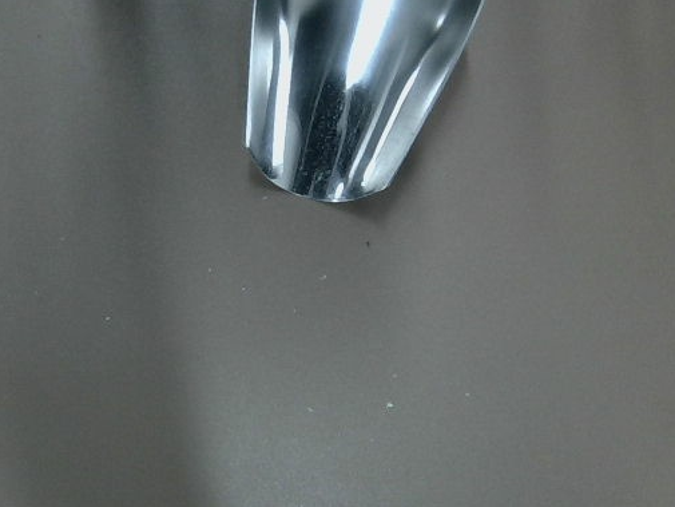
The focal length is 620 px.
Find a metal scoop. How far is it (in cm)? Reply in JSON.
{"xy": [366, 60], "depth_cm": 27.6}
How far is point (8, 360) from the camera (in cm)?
29.6
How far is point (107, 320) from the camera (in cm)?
29.7
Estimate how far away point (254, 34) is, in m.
0.283
